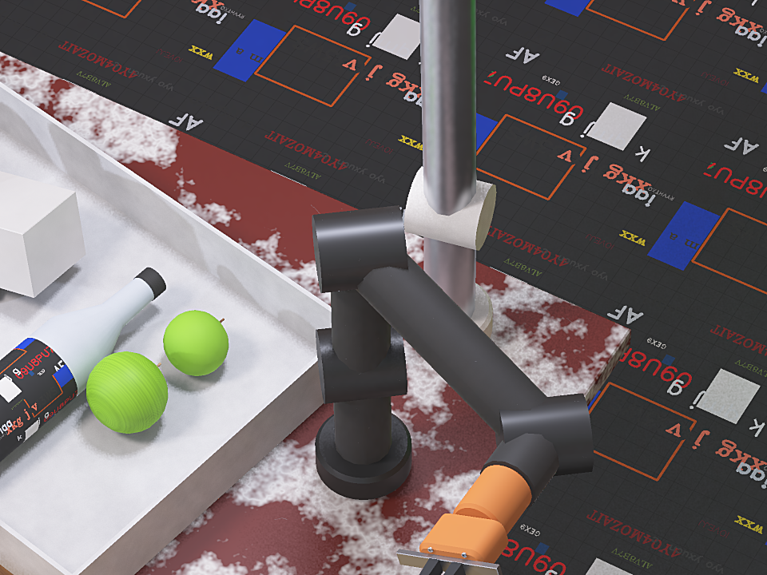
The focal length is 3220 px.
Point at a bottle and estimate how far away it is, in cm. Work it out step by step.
Location: (64, 358)
Edge pixels: (42, 324), (88, 377)
Span in pixels = sqrt((88 - 42)**2 + (377 - 324)**2) = 70 px
Real span ~ 6.9 cm
Distance from the camera = focal length * real span / span in pixels = 3220 * 6.9 / 70 = 317.4 cm
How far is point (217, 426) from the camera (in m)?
3.191
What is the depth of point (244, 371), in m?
3.234
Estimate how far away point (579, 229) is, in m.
4.150
